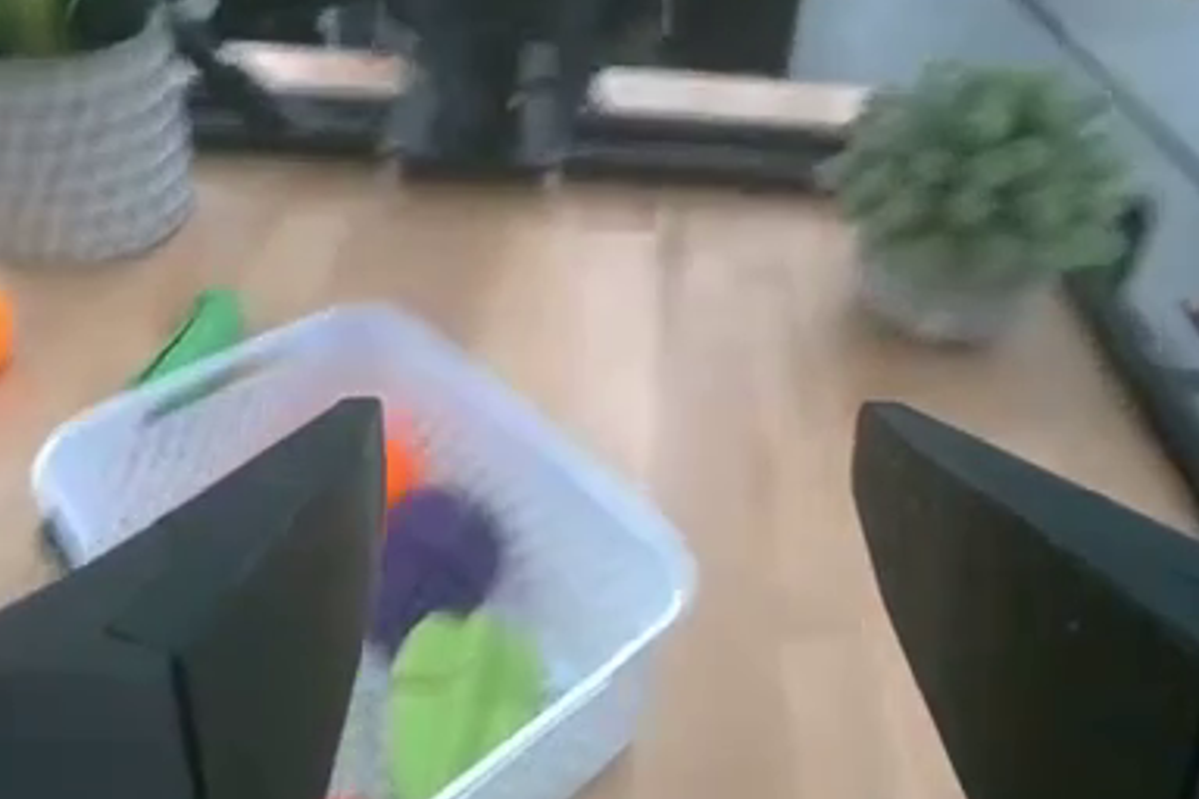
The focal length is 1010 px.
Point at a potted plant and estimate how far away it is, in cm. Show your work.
Pixel: (972, 179)
Opposite edges: (860, 234), (1113, 154)
Apparent size = √((1113 - 860)² + (234 - 154)²) = 265 px
Real size ≈ 12.5 cm
Depth = focal length · real size / apparent size = 1010 · 12.5 / 265 = 47.6 cm
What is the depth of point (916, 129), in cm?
50.5
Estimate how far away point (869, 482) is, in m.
0.102
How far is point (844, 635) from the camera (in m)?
0.399
